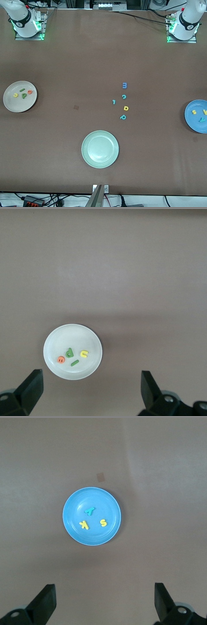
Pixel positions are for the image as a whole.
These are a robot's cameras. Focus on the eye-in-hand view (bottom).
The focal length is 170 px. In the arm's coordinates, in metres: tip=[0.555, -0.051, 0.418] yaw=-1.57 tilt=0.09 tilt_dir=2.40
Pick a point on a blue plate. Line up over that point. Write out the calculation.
Blue plate: at (106, 504)
Where the gripper would land: (120, 523)
Gap right in the picture ~ -0.046 m
Gap up in the picture ~ 0.064 m
Picture right, in the arm's axes = (cos(yaw), sin(yaw)) = (cos(-1.57), sin(-1.57)) = (0.001, -1.000)
Picture up, in the arm's axes = (-sin(yaw), cos(yaw)) = (1.000, 0.001)
Move = gap right * picture right + gap up * picture up = -0.046 * (0.001, -1.000) + 0.064 * (1.000, 0.001) = (0.064, 0.046) m
Target = tip + move = (0.555, -0.051) + (0.064, 0.046) = (0.619, -0.005) m
Distance to move = sqrt(0.064**2 + 0.046**2) = 0.079 m
Lined up before moving (within 0.02 m)? 0.079 >= 0.02, so no
